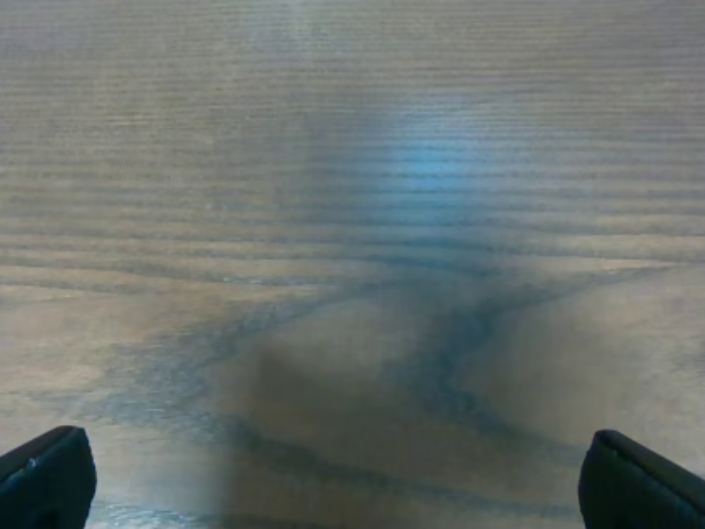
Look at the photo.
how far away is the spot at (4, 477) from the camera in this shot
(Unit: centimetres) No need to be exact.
Around 7 cm.
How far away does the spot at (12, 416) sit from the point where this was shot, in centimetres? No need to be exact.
Around 18 cm.
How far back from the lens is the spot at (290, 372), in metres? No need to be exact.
Around 0.18 m.
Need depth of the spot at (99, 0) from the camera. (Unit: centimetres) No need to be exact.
Around 25 cm.
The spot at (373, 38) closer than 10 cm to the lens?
No.
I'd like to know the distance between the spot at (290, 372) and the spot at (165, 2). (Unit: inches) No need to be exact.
Around 7 in.
